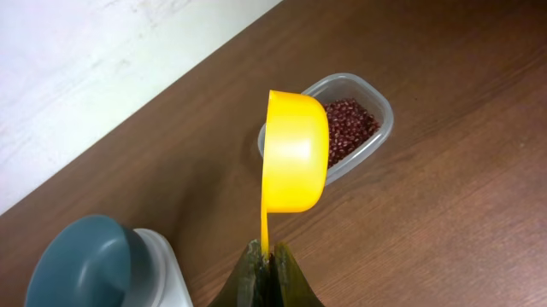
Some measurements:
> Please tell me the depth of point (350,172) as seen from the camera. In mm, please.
It's roughly 382 mm from the lens.
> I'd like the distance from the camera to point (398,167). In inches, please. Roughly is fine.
I'd say 14 in.
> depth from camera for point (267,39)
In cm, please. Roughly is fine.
About 55 cm from the camera.
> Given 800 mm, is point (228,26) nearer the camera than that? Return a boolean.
true
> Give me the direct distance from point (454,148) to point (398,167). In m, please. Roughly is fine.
Straight line: 0.07 m.
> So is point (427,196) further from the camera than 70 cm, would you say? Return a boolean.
false
